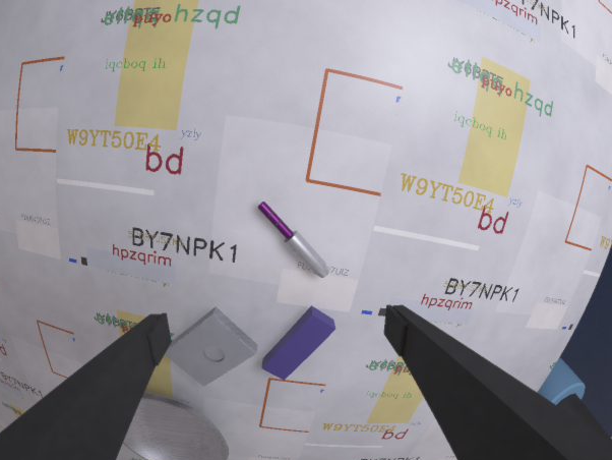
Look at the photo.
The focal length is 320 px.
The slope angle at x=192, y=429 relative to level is 0°.
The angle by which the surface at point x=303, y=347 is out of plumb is 90°.
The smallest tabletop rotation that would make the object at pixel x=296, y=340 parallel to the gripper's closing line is 53°.
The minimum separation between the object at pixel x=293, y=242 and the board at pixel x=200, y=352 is 77mm.
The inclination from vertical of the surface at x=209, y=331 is 90°.
